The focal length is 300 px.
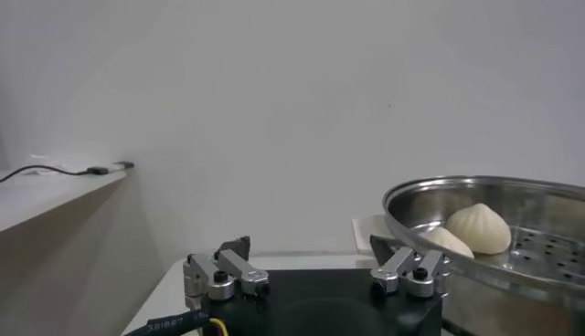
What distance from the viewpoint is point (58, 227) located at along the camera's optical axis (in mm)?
679

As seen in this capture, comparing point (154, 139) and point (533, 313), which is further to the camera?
point (154, 139)

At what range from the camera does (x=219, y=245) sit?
687mm

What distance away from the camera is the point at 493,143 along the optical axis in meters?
0.618

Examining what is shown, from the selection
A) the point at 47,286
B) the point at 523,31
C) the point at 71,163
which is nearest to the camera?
the point at 523,31

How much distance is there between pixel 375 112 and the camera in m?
0.607

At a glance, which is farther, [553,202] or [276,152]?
[276,152]

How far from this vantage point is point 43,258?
694 millimetres

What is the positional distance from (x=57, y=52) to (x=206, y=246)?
499 mm

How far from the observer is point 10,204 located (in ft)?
1.385

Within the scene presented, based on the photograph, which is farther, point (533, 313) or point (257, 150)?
point (257, 150)

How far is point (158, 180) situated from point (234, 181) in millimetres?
166

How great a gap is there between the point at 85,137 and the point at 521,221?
0.812 m

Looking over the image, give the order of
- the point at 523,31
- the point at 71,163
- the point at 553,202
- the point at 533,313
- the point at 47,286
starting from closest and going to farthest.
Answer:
the point at 533,313 → the point at 553,202 → the point at 523,31 → the point at 71,163 → the point at 47,286

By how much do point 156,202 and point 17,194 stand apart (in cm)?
23.6

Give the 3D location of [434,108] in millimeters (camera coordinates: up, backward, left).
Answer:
(126, -602, -281)

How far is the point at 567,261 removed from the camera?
357 millimetres

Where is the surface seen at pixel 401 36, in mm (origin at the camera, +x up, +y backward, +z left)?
(259, -573, -204)

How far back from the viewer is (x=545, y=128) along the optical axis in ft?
1.996

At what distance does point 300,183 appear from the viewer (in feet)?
2.124

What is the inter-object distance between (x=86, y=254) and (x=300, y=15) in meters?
0.709

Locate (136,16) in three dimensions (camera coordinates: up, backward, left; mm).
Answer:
(296, -571, 305)

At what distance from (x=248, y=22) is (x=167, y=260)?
550mm
